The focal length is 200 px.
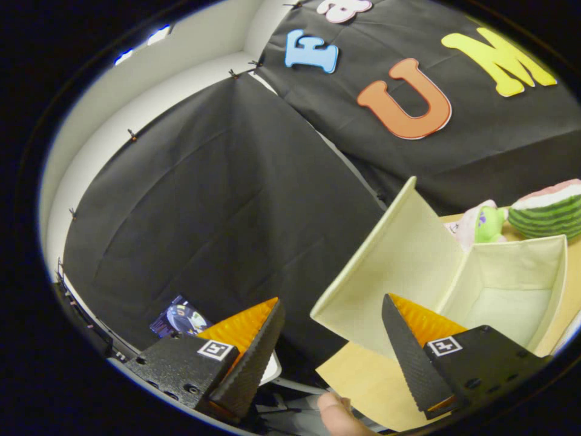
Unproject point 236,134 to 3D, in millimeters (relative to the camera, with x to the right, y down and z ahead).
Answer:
(-289, -473, 868)

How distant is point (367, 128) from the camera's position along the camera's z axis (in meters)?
0.643

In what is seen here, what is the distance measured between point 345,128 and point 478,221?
65.2 cm

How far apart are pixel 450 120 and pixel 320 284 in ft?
3.057

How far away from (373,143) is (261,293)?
3.007 ft

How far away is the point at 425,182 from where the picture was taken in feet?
1.994

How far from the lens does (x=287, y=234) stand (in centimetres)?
88.2

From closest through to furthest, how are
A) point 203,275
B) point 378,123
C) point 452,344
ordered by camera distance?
point 452,344 < point 378,123 < point 203,275

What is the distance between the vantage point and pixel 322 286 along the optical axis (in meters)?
0.855

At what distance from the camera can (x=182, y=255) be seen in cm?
81.9

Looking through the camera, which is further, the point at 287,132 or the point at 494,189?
the point at 287,132

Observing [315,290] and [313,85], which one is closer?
[313,85]

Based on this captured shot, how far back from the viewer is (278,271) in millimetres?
881

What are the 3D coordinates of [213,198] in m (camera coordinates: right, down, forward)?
(-0.362, -0.103, 0.858)

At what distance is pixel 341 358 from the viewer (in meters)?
0.436

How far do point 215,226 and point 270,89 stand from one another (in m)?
0.885

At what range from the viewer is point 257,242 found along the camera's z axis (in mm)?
881
